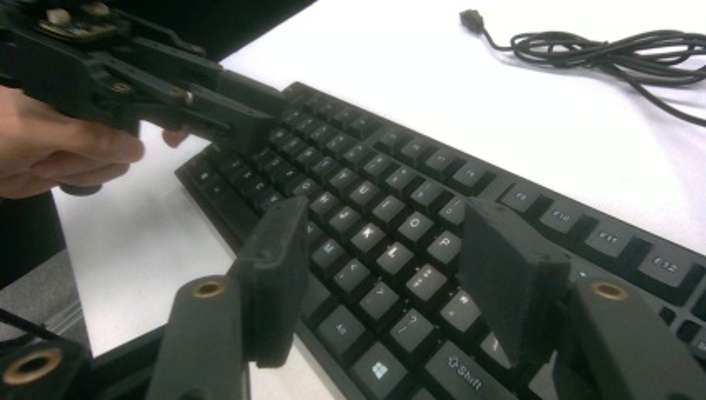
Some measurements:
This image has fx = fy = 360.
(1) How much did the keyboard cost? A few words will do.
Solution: Can't tell from the photo.
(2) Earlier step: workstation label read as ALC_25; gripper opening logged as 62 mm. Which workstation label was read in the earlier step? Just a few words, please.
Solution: Label ALC_25
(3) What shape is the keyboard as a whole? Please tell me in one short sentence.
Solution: The keyboard is a long rectangle.
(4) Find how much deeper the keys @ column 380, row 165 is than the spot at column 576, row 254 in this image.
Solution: 6.3 centimeters
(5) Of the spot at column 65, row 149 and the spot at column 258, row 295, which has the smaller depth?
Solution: the spot at column 258, row 295
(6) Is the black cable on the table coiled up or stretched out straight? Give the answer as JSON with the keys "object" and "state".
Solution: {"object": "black cable", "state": "coiled up"}
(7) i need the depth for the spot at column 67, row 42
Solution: 17.1 centimeters
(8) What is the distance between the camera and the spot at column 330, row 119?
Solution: 26.2 centimeters
